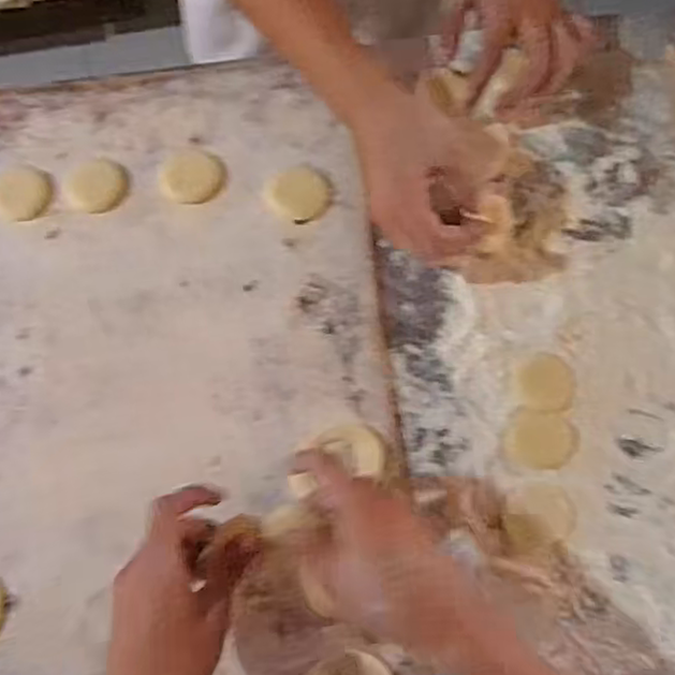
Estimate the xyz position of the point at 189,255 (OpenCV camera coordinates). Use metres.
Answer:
(-0.126, -0.069, 0.629)

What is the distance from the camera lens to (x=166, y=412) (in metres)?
0.589

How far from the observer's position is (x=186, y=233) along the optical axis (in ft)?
2.087

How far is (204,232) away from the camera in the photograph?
2.085 ft

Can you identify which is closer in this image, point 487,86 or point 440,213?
point 440,213

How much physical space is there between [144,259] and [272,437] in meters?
0.190

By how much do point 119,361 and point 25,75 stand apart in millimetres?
1591

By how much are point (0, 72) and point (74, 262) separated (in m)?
1.572

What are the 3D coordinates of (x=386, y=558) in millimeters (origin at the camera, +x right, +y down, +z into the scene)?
(29, 132, 423)

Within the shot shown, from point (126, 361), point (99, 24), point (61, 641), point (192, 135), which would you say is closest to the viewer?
point (61, 641)

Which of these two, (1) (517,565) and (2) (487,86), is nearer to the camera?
(1) (517,565)

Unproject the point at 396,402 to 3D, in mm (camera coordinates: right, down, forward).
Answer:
(49, 54, 591)

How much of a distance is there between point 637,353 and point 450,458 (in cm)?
18.1

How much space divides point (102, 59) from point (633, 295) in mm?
1667

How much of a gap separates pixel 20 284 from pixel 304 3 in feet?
1.055

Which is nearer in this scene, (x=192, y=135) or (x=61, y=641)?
(x=61, y=641)

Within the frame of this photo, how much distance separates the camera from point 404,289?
0.624 metres

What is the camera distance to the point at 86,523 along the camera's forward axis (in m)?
0.565

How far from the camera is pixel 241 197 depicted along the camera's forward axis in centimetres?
64.3

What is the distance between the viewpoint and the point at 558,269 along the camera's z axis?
0.624 meters

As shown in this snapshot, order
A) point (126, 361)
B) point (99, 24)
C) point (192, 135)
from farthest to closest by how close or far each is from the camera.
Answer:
point (99, 24) → point (192, 135) → point (126, 361)

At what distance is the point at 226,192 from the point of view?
0.645m

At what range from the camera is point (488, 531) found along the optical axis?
55.6 cm
